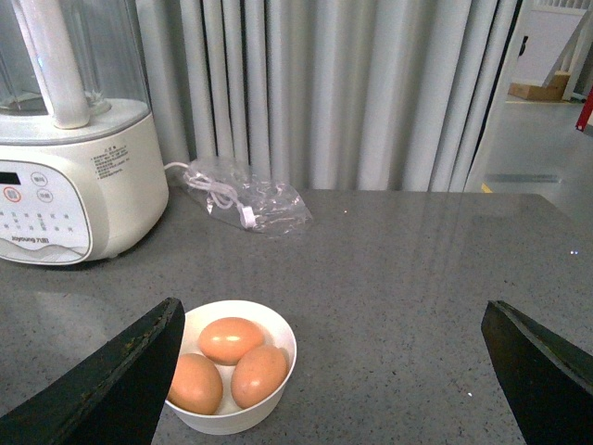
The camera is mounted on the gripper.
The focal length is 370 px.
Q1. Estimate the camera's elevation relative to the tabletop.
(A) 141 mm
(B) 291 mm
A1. B

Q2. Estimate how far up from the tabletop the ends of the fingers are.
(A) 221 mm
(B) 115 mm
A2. A

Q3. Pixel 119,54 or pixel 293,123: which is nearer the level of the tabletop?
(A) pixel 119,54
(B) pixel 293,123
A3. B

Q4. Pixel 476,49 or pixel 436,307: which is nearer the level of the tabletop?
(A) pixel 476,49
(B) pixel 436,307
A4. B

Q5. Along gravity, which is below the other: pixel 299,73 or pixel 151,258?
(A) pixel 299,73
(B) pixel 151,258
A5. B

